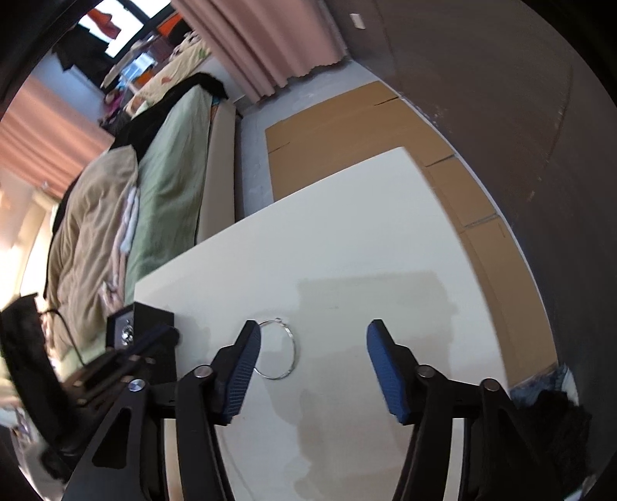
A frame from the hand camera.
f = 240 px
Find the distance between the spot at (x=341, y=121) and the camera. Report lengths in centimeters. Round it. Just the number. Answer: 90
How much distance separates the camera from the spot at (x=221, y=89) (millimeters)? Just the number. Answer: 946
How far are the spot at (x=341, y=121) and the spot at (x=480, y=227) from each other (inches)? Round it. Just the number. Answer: 28
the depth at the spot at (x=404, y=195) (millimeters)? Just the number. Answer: 180
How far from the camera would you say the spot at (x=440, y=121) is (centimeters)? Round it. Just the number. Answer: 63
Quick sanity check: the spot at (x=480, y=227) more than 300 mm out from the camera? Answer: yes
